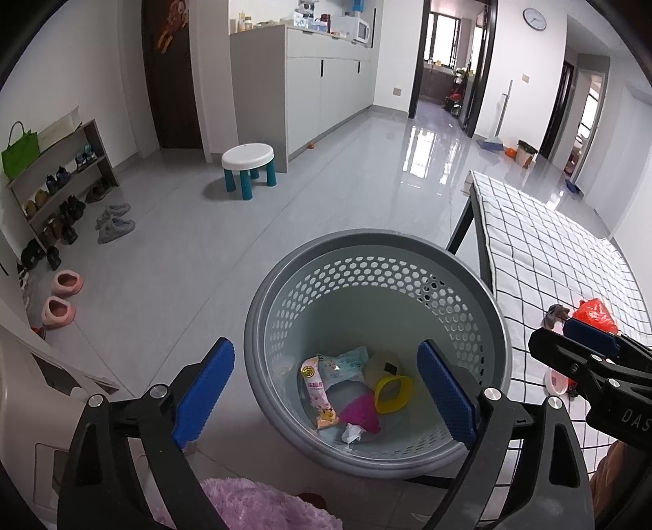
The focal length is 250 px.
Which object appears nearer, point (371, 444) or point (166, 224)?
point (371, 444)

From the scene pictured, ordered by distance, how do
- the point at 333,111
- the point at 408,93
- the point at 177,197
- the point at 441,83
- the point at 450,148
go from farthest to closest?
the point at 441,83, the point at 408,93, the point at 450,148, the point at 333,111, the point at 177,197

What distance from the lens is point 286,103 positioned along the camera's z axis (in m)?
1.028

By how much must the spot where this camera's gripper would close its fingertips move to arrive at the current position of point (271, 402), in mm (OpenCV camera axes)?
(-40, 60, 33)

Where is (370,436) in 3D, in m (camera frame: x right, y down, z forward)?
(0.072, 0.272, 0.348)

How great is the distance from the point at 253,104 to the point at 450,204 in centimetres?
120.8

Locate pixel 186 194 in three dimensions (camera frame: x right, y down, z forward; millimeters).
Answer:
(-778, -435, 1177)

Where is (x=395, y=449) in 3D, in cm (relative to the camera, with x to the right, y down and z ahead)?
(7.2, 18.7, 21.0)

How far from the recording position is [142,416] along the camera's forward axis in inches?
2.02

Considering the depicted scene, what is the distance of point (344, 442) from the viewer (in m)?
0.334

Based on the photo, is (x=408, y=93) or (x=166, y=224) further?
(x=408, y=93)

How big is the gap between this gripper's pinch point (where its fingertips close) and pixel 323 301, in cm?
21.3

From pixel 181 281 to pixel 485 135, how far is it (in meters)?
3.214

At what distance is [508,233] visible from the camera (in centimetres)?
35.5

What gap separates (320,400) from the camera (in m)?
0.358

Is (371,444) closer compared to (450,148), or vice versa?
(371,444)

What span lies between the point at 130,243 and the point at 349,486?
4.227 ft

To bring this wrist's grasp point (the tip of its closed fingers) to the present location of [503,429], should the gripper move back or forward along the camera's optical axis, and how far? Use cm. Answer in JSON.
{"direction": "back", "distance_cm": 8.2}

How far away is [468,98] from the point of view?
224.6 cm

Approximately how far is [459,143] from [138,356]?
2983 millimetres

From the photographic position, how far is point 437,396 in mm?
87

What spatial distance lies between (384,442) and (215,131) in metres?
1.652

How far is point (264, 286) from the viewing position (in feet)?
0.764

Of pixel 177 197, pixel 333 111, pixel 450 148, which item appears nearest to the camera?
pixel 177 197

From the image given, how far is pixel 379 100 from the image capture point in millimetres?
2463

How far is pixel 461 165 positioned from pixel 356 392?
1.970 metres

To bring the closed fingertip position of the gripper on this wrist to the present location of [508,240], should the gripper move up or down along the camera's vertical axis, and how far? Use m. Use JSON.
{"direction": "up", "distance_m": 0.089}
